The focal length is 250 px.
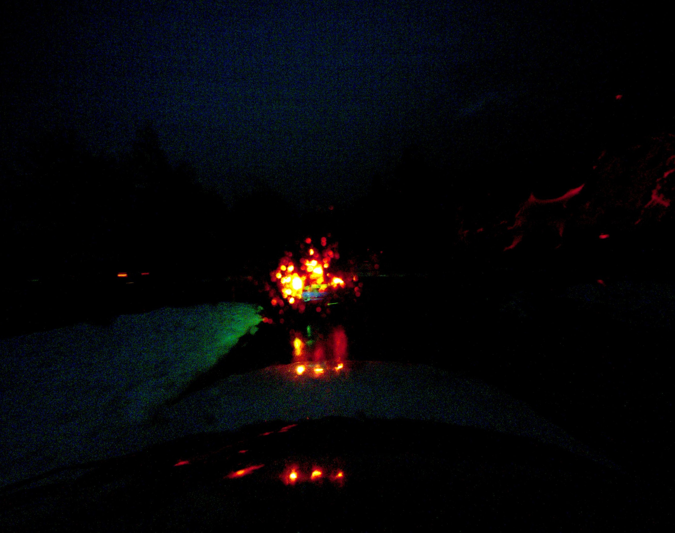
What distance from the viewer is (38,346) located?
13.8ft

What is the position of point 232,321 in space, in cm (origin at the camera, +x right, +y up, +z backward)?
(-266, -136, -611)

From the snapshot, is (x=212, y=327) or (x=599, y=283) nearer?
(x=212, y=327)

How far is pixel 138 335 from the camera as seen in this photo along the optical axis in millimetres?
4895

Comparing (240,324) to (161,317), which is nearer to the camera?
(240,324)

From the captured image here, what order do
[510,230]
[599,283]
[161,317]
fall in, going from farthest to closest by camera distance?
[510,230]
[599,283]
[161,317]

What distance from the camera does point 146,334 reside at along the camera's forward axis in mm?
4899

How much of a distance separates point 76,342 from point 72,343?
5 centimetres

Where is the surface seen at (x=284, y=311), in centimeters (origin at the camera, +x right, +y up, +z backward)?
(-186, -149, -808)

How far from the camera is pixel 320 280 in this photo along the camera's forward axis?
7.88 meters

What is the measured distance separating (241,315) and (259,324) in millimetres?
835

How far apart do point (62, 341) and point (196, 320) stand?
217 cm

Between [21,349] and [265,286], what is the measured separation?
13699 millimetres

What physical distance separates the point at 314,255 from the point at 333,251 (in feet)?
2.21

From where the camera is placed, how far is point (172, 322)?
5937mm

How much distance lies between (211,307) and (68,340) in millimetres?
3931

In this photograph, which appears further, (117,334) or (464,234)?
(464,234)

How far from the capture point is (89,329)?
5.26 meters

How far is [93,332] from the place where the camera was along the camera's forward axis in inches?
201

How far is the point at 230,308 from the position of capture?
796 cm

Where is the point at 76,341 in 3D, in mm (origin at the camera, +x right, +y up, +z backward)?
(-4722, -1339, -4485)

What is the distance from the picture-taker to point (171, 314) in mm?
6827

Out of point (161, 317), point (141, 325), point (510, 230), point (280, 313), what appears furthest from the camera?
point (510, 230)
